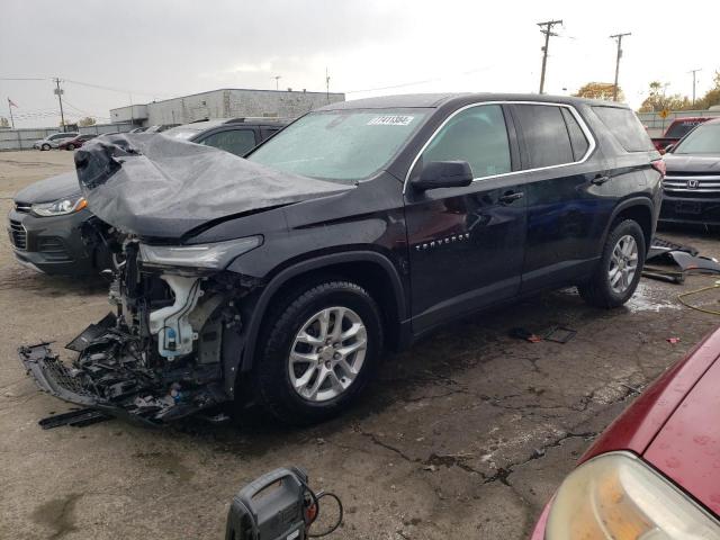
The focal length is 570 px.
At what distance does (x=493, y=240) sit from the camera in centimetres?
383

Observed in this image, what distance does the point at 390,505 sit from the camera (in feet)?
8.43

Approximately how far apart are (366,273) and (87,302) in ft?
10.8

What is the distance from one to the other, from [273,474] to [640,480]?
89 centimetres

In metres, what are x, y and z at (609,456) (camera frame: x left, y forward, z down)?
(-0.59, 1.36, 0.44)

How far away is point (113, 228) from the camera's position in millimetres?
3514

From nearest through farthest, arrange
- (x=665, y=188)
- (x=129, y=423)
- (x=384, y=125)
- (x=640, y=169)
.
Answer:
(x=129, y=423)
(x=384, y=125)
(x=640, y=169)
(x=665, y=188)

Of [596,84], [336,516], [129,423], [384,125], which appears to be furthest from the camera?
[596,84]

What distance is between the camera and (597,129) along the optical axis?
4.80m

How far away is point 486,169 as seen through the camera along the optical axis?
3.88 meters

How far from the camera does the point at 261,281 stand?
109 inches

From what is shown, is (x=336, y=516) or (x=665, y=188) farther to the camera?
(x=665, y=188)

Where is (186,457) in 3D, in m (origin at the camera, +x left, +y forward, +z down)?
(0.90, 2.96, 0.97)

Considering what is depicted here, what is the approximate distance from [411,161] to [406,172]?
0.30ft

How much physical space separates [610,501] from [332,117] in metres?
3.55

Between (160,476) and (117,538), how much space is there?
1.43 ft

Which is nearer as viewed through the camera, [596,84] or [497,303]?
[497,303]

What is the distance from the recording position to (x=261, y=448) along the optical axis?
304cm

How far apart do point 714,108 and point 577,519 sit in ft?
156

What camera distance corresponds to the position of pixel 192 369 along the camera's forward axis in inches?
113

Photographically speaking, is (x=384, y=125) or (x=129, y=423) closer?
(x=129, y=423)

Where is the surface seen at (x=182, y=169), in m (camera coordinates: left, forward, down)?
(1.08, 3.49, -0.61)

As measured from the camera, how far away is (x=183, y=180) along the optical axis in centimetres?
325
